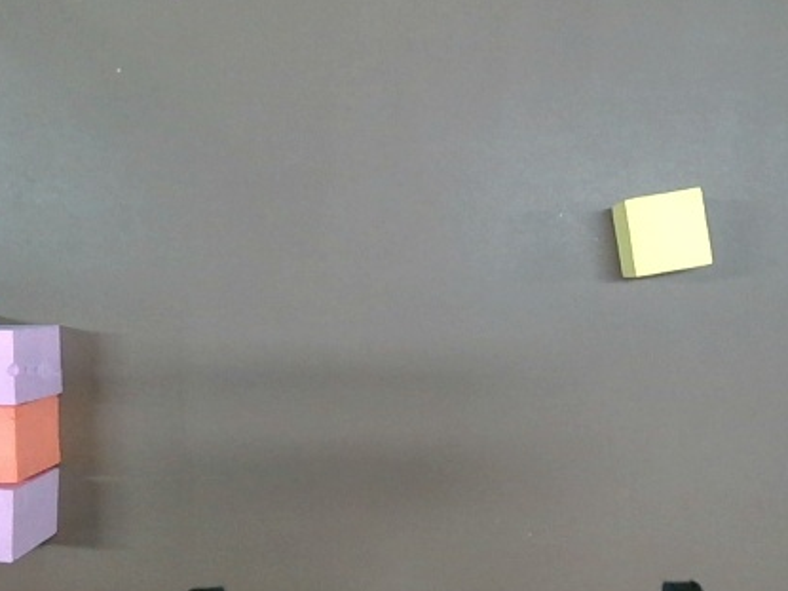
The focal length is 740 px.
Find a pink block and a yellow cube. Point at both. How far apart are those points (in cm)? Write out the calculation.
Pink block: pixel (0, 365), depth: about 56.9 cm
Yellow cube: pixel (663, 236), depth: about 54.8 cm
Offset in the image plane: about 52.1 cm
Depth offset = 56.9 - 54.8 = 2.1 cm
Straight-line distance = sqrt(offset in the image plane^2 + depth offset^2) = sqrt(52.1^2 + 2.1^2) = 52.1 cm
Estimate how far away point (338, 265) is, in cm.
62.0
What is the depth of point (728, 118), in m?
0.60
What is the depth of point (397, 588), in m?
0.64
